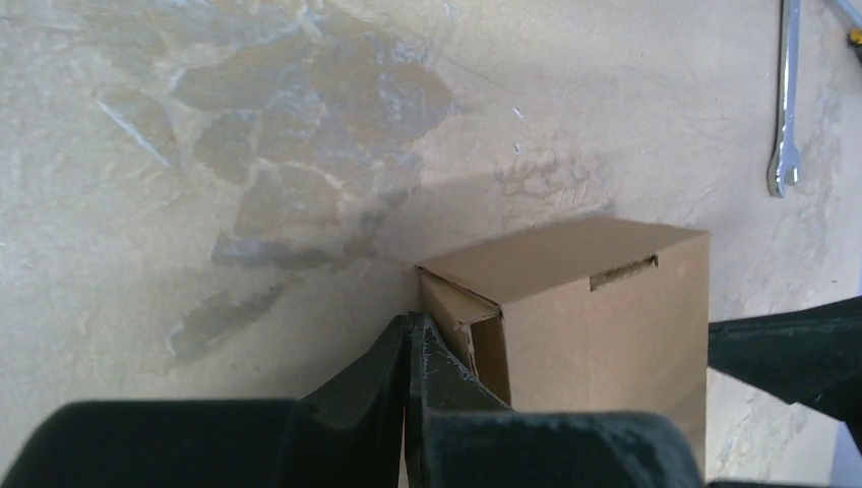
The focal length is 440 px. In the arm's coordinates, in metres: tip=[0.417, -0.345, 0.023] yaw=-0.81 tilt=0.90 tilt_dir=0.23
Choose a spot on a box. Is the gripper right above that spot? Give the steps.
Box: at (566, 305)
Where the gripper would land: (414, 319)
Gap right in the image ≈ 0.021 m
Gap up in the image ≈ 0.012 m
Image right, in the arm's axes = (cos(yaw), sin(yaw)) = (cos(-0.81), sin(-0.81)) = (0.689, -0.724)
Image up, in the arm's axes = (-sin(yaw), cos(yaw)) = (0.724, 0.689)
Move = gap right × image right + gap up × image up = 0.021 × (0.689, -0.724) + 0.012 × (0.724, 0.689) = (0.023, -0.007) m
Target = tip + move = (0.417, -0.345) + (0.023, -0.007) = (0.440, -0.352) m
Length of the move = √(0.023² + (-0.007)²) = 0.024 m
Lined up (within 0.02 m)? 0.024 ≥ 0.02, so no
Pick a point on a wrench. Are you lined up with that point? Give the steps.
Wrench: at (785, 163)
Where the gripper would land: (414, 319)
Gap right in the image ≈ 0.279 m
Gap up in the image ≈ 0.068 m
Image right, in the arm's axes = (cos(yaw), sin(yaw)) = (cos(-0.81), sin(-0.81)) = (0.689, -0.724)
Image up, in the arm's axes = (-sin(yaw), cos(yaw)) = (0.724, 0.689)
Move = gap right × image right + gap up × image up = 0.279 × (0.689, -0.724) + 0.068 × (0.724, 0.689) = (0.241, -0.155) m
Target = tip + move = (0.417, -0.345) + (0.241, -0.155) = (0.658, -0.500) m
Length of the move = √(0.241² + (-0.155)²) = 0.287 m
Lined up (within 0.02 m)? 0.287 ≥ 0.02, so no
